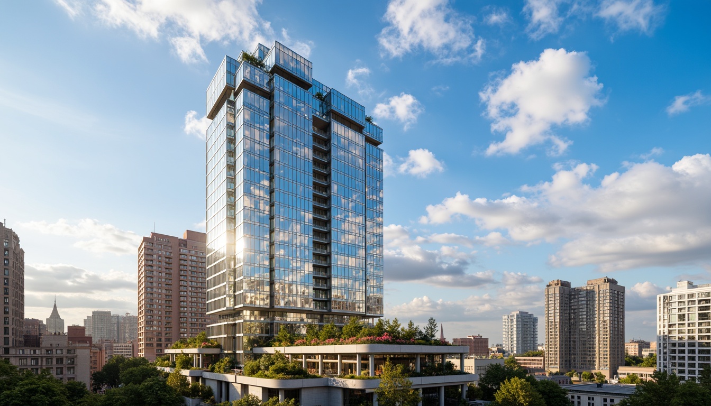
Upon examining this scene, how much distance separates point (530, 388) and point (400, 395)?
24008 mm

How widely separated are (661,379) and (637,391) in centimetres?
759

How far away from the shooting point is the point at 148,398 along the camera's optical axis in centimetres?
7131

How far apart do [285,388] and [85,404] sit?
2979 centimetres

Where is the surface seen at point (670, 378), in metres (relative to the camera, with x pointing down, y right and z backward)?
(26.04, 46.77, -70.19)

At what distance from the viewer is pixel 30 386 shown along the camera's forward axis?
63.2 meters

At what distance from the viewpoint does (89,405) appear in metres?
70.8

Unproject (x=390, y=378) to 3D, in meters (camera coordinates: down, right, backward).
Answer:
(25.20, 5.06, -67.94)

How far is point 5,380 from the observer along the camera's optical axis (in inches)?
2736

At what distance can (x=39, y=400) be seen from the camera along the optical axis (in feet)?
204

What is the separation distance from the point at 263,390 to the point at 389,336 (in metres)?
22.0

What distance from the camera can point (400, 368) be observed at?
2736 inches

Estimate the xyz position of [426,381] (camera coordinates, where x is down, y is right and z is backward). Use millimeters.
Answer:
(29342, 11606, -77688)

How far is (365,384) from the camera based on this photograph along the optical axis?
232ft

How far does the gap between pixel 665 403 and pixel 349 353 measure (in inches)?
1805

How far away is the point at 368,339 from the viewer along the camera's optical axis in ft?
252

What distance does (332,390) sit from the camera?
7644 cm

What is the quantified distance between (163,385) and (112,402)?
7.21m
